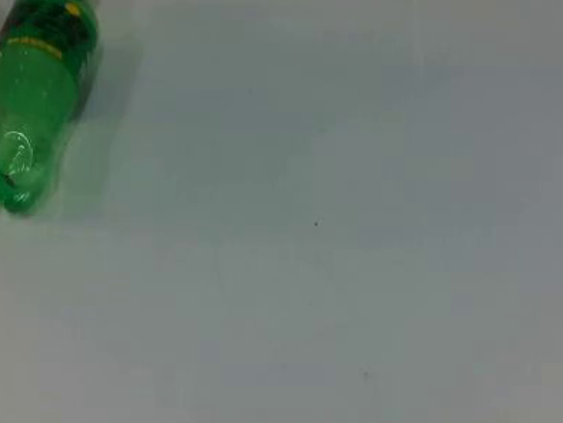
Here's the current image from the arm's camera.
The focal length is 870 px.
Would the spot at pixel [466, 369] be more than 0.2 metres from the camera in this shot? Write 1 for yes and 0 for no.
1
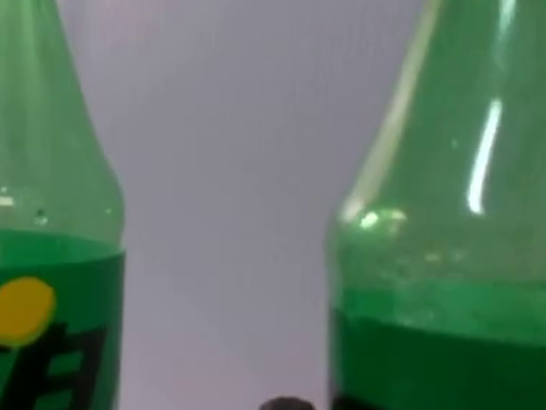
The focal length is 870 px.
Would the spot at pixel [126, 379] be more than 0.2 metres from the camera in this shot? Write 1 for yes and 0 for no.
1
